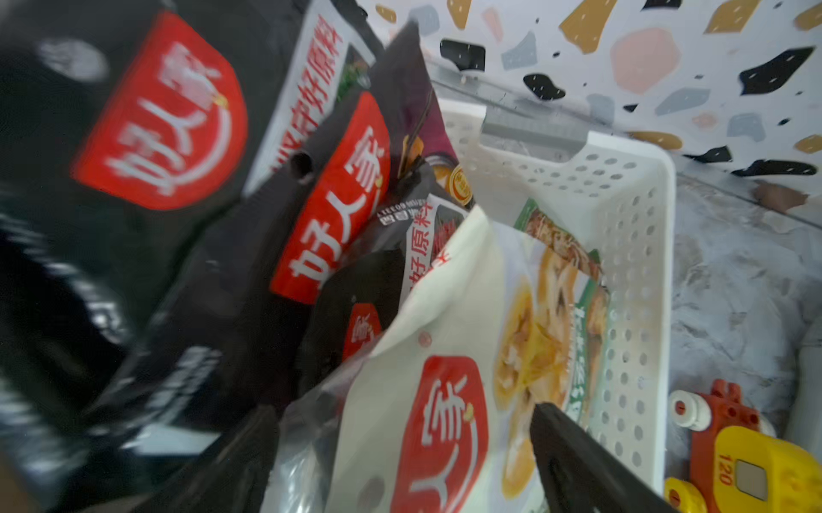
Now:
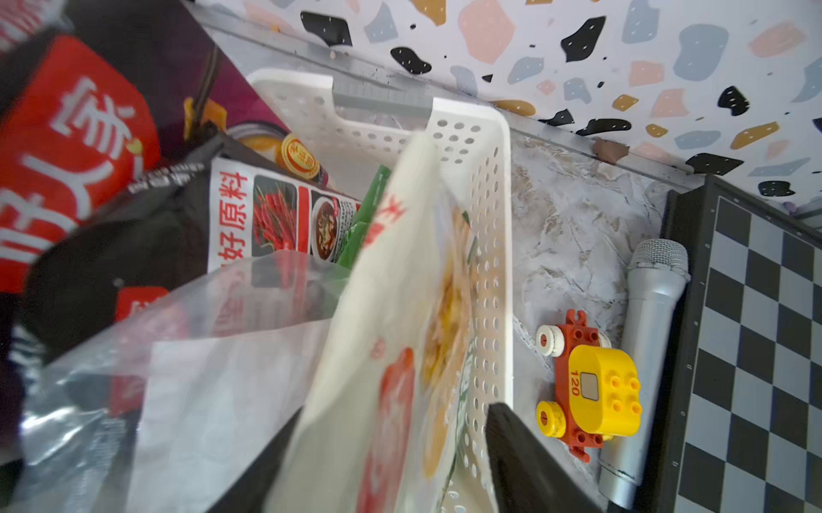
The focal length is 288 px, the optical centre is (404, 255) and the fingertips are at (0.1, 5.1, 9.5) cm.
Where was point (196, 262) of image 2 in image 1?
[397, 285]
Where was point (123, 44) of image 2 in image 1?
[388, 95]
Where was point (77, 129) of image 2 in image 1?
[355, 168]
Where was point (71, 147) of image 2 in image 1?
[349, 183]
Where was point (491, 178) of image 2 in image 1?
[643, 219]
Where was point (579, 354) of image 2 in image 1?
[735, 437]
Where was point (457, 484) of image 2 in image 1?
out of view
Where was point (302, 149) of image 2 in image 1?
[464, 178]
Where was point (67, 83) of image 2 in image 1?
[361, 131]
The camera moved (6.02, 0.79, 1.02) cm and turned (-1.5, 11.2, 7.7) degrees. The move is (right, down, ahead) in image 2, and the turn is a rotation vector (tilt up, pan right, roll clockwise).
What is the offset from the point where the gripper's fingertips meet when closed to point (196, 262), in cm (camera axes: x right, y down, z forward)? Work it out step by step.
In image 1: (397, 285)
Lens distortion: small
Corrected for the turn = (397, 285) rotated by (1.5, -11.2, -7.7) degrees = (344, 283)
Shift in x = 344 − 196 = 148 px
Pixels from centre = 344 − 404 = -60 px
Depth = (focal length × move right − pixels from centre × move ahead) / shift = (288 × 6.02 − (-60) × 1.02) / 148 = (1733.76 − (-61.2)) / 148 = 1794.96 / 148 = 12.1 cm
Right of the camera = (x − centre x) × depth / focal length = (196 − 404) × 12.1 / 288 = -8.7 cm
Down from the camera = (y − centre y) × depth / focal length = (262 − 255) × 12.1 / 288 = 0.3 cm
From the fingertips = (right, down, depth) − fingertips = (-8.7, 0.3, 12.1) − (0.1, 5.1, 9.5) = (-8.8, -4.8, 2.6) cm
Between the fingers? no
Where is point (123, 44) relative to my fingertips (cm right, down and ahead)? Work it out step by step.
In image 1: (388, 95)
Lens distortion: small
Corrected for the turn = (388, 95) rotated by (1.5, -11.2, -7.7) degrees = (306, 86)
Shift in x = 306 − 123 = 183 px
Pixels from centre = 306 − 404 = -98 px
Depth = (focal length × move right − pixels from centre × move ahead) / shift = (288 × 6.02 − (-98) × 1.02) / 183 = (1733.76 − (-99.96)) / 183 = 1833.72 / 183 = 10.0 cm
Right of the camera ≈ -9.8 cm
Down from the camera ≈ -6.9 cm
From the fingertips = (right, down, depth) − fingertips = (-9.8, -6.9, 10.0) − (0.1, 5.1, 9.5) = (-9.9, -12.0, 0.5) cm
Between the fingers? no
